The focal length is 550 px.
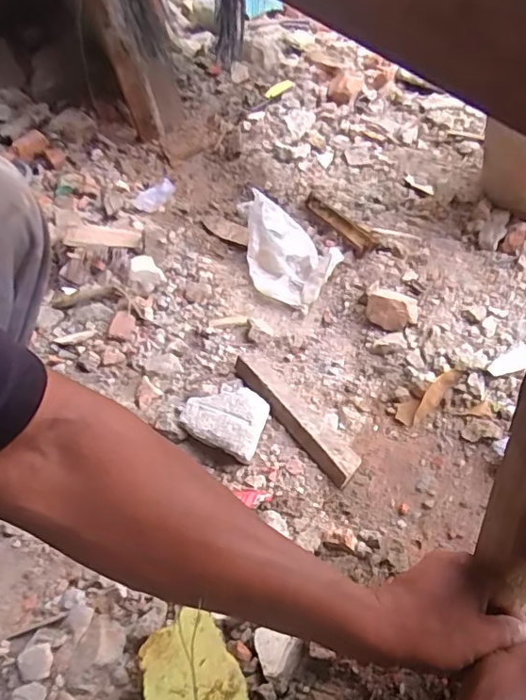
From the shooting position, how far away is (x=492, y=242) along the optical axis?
0.764 m

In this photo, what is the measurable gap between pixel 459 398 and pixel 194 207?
0.608 meters

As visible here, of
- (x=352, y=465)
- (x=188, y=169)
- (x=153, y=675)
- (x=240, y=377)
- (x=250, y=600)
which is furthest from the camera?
(x=188, y=169)

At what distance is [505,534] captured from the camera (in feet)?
1.127

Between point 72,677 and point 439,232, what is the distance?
2.374 feet

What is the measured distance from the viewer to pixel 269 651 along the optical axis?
43.5cm

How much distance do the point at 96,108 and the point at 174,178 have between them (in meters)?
0.320

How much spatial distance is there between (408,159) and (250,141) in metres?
0.294

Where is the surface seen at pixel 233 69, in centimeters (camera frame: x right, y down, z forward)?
(-5.5, -56.0, 120.7)

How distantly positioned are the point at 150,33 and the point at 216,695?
1.020m

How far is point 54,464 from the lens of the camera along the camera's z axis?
299 mm

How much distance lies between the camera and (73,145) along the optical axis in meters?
1.102

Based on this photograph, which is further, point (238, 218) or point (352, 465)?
point (238, 218)

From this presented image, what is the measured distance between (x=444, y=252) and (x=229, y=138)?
0.529 metres

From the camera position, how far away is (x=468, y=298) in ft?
2.302

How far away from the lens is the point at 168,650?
44.6 centimetres

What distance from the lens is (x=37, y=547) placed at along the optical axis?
57.6cm

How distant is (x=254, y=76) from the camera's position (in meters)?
1.207

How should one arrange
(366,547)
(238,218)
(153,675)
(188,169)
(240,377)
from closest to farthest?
1. (153,675)
2. (366,547)
3. (240,377)
4. (238,218)
5. (188,169)

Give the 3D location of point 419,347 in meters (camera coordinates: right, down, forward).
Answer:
(0.192, 0.000, 0.660)

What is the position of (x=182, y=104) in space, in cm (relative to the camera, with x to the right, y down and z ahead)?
(-16.1, -49.7, 122.4)

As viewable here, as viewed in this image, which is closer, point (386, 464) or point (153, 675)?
point (153, 675)

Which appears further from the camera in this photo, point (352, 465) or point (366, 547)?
point (352, 465)
